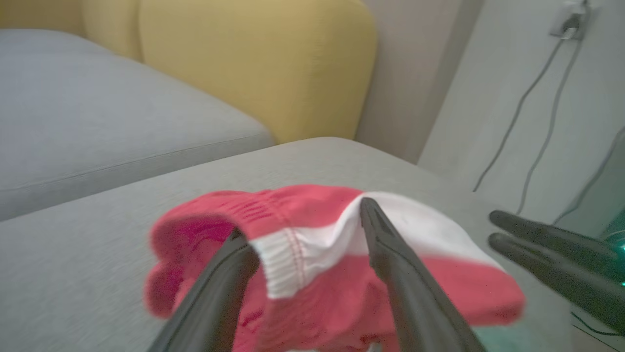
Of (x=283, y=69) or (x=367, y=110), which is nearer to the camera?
(x=283, y=69)

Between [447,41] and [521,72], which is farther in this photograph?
[521,72]

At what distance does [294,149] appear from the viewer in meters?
0.45

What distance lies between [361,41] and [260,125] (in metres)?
0.34

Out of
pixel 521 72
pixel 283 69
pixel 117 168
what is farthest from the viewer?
pixel 521 72

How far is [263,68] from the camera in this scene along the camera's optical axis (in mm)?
664

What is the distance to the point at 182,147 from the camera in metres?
0.46

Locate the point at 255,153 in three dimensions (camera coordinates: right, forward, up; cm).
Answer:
(-9.8, 41.2, 5.8)

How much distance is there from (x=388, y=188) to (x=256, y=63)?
0.55m

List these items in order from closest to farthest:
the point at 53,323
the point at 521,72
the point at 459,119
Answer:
the point at 53,323 < the point at 521,72 < the point at 459,119

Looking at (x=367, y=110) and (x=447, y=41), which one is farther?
(x=367, y=110)

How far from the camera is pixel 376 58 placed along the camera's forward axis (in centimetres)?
75.9

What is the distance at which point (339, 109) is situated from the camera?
2.235ft

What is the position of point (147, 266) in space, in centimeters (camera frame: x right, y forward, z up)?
(-12.7, 18.0, -6.1)

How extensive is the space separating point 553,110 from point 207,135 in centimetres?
98.2

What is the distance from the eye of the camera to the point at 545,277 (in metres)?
0.11

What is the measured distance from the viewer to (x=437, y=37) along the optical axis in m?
0.64

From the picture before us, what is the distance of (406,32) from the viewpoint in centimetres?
68.0

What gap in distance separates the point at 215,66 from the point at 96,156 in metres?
0.58

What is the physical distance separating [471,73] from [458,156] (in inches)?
11.54

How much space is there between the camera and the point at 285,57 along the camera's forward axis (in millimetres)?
606

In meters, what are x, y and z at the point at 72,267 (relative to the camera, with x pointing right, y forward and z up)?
(-0.178, 0.168, -0.059)

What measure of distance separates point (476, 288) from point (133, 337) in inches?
7.55
